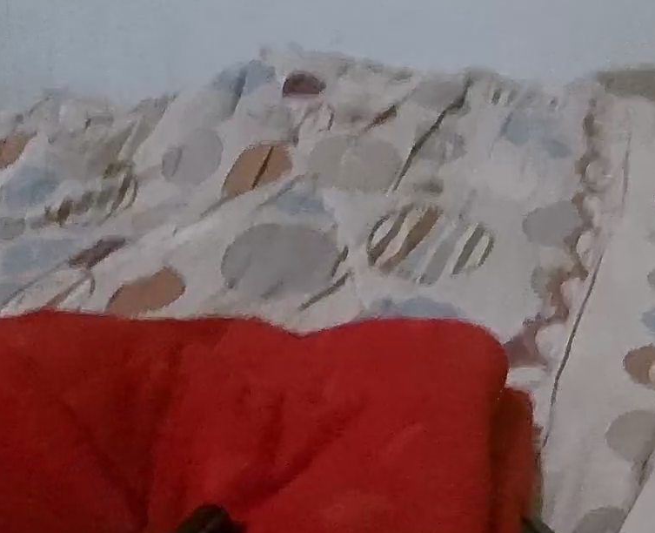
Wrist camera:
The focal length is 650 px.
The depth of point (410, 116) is 56.5 centimetres.
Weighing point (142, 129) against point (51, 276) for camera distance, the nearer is point (51, 276).
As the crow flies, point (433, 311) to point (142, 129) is 39.3 centimetres.
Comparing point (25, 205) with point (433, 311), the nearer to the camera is point (433, 311).
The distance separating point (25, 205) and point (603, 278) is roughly 49.2 centimetres.
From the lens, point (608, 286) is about 32.1 centimetres away.
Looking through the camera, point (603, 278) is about 33.1 centimetres away.
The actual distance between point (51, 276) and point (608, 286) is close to 35.2 centimetres.
